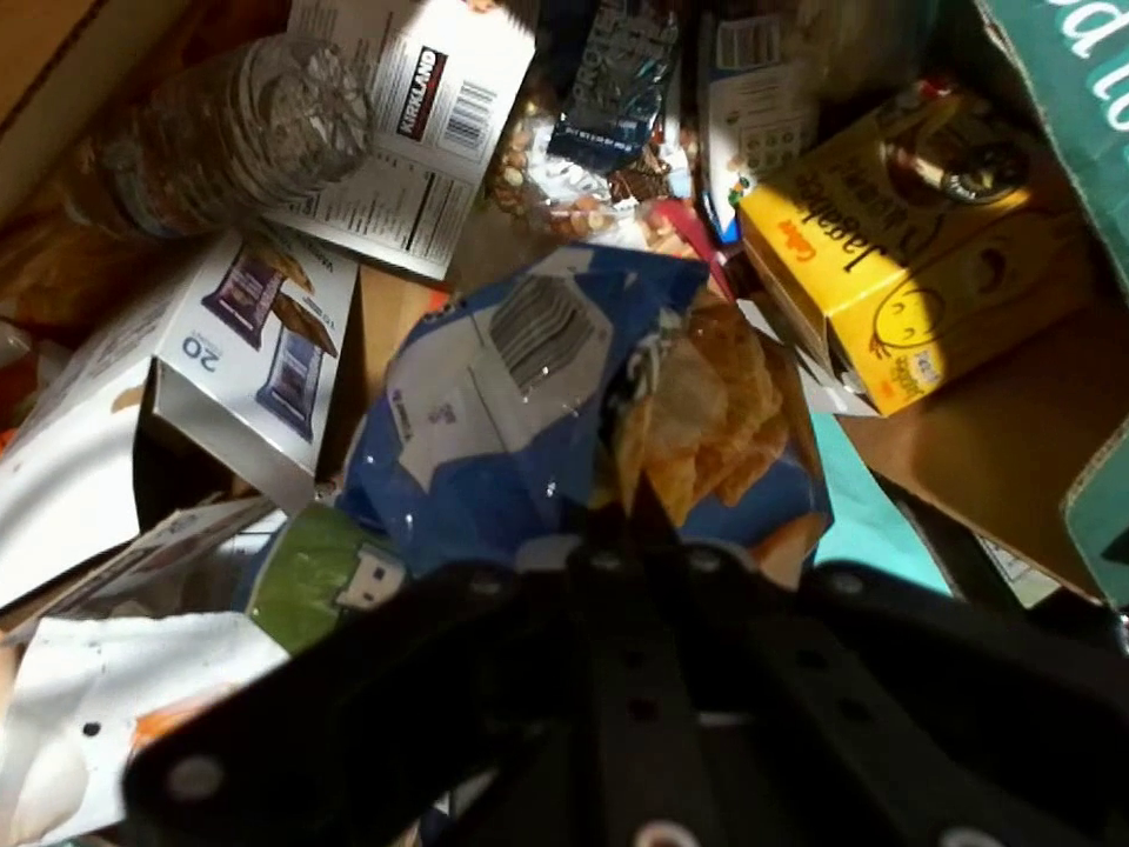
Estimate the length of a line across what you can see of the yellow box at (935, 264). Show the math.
Real size ~ 13.9 cm
Edge pixels: (851, 126), (993, 357)
Apparent size = sqrt((993 - 851)**2 + (357 - 126)**2) = 271 px
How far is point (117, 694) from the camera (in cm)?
37.3
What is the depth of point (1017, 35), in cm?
22.1
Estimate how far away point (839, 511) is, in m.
0.409
